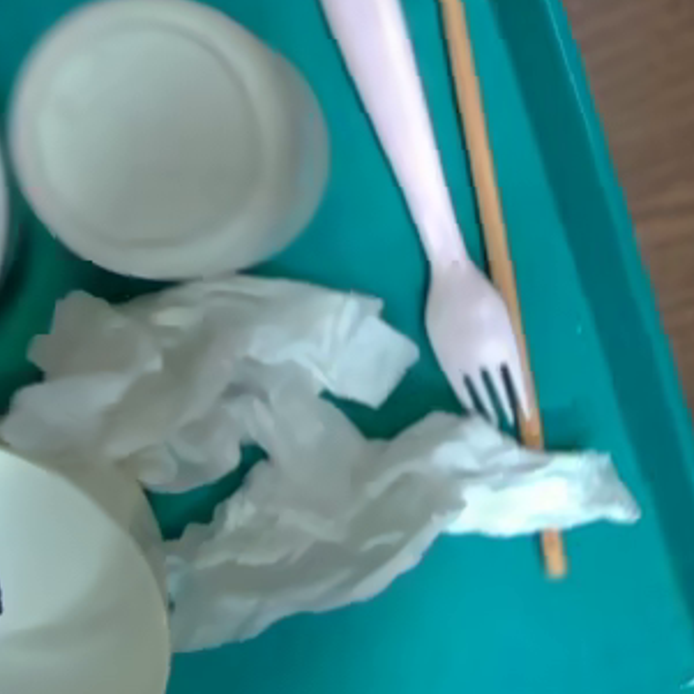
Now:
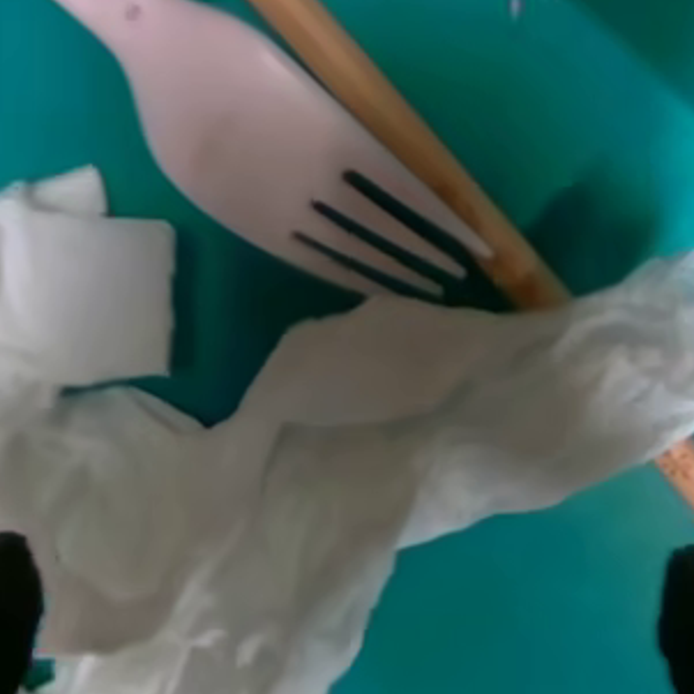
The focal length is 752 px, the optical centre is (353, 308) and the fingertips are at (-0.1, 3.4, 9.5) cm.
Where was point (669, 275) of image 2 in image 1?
[594, 460]
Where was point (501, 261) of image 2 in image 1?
[529, 424]
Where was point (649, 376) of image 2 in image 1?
[571, 496]
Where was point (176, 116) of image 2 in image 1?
[450, 310]
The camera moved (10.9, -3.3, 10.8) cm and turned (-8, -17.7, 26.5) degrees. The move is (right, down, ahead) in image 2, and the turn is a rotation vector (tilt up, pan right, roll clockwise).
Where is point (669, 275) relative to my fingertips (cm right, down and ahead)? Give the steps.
Same point in image 1: (594, 460)
Lens distortion: small
Without the rotation = (594, 460) rotated by (8, 17.7, -26.5) degrees = (905, 171)
Disparity in x = 905 - 669 = 236 px
Pixels from centre = 905 - 353 = 552 px
Depth = (focal length * move right - pixels from centre * move ahead) / disparity = (752 * 10.9 - 552 * 10.8) / 236 = (8196.8 - 5961.6) / 236 = 2235.2 / 236 = 9.5 cm
Right of the camera = (x - centre x) * depth / focal length = (669 - 353) * 9.5 / 752 = 4.0 cm
Down from the camera = (y - centre y) * depth / focal length = (275 - 308) * 9.5 / 752 = -0.4 cm
Offset = (right, down, depth) - fingertips = (4.0, -0.4, 9.5) - (-0.1, 3.4, 9.5) = (4.1, -3.8, 0.0) cm
Between the fingers? no
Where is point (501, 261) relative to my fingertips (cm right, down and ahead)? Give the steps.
Same point in image 1: (529, 424)
Lens distortion: small
Without the rotation = (529, 424) rotated by (8, 17.7, -26.5) degrees = (807, 169)
Disparity in x = 807 - 501 = 306 px
Pixels from centre = 807 - 353 = 454 px
Depth = (focal length * move right - pixels from centre * move ahead) / disparity = (752 * 10.9 - 454 * 10.8) / 306 = (8196.8 - 4903.2) / 306 = 3293.6 / 306 = 10.8 cm
Right of the camera = (x - centre x) * depth / focal length = (501 - 353) * 10.8 / 752 = 2.1 cm
Down from the camera = (y - centre y) * depth / focal length = (261 - 308) * 10.8 / 752 = -0.7 cm
Offset = (right, down, depth) - fingertips = (2.1, -0.7, 10.8) - (-0.1, 3.4, 9.5) = (2.2, -4.1, 1.3) cm
Between the fingers? no
